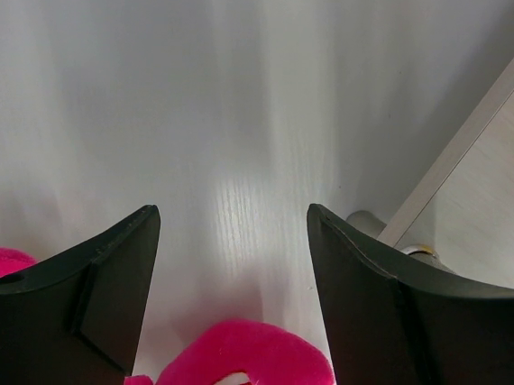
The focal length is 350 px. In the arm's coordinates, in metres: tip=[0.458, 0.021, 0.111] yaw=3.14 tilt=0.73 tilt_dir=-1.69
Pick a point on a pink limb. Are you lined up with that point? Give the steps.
Pink limb: at (248, 352)
Going straight down, the gripper lands at: (220, 178)
Offset right in the image ≈ 0.014 m
Offset up in the image ≈ -0.103 m
Image right, in the arm's axes = (cos(yaw), sin(yaw)) = (cos(3.14), sin(3.14)) = (-1.000, 0.002)
Image up, in the arm's axes = (-sin(yaw), cos(yaw)) = (-0.002, -1.000)
Move = offset right · image right + offset up · image up = 0.014 · (-1.000, 0.002) + (-0.103) · (-0.002, -1.000) = (-0.014, 0.103) m
New position = tip + move = (0.458, 0.021) + (-0.014, 0.103) = (0.444, 0.124) m
Distance to move = √((-0.014)² + 0.103²) = 0.104 m
Lined up (within 0.02 m)? 0.104 ≥ 0.02, so no
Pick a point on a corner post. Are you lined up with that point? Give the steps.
Corner post: at (370, 224)
Going straight down, the gripper lands at: (220, 178)
Offset right in the image ≈ 0.108 m
Offset up in the image ≈ -0.036 m
Image right, in the arm's axes = (cos(yaw), sin(yaw)) = (cos(3.14), sin(3.14)) = (-1.000, 0.002)
Image up, in the arm's axes = (-sin(yaw), cos(yaw)) = (-0.002, -1.000)
Move = offset right · image right + offset up · image up = 0.108 · (-1.000, 0.002) + (-0.036) · (-0.002, -1.000) = (-0.108, 0.036) m
New position = tip + move = (0.458, 0.021) + (-0.108, 0.036) = (0.350, 0.057) m
Distance to move = √((-0.108)² + 0.036²) = 0.114 m
Lined up (within 0.02 m)? 0.114 ≥ 0.02, so no
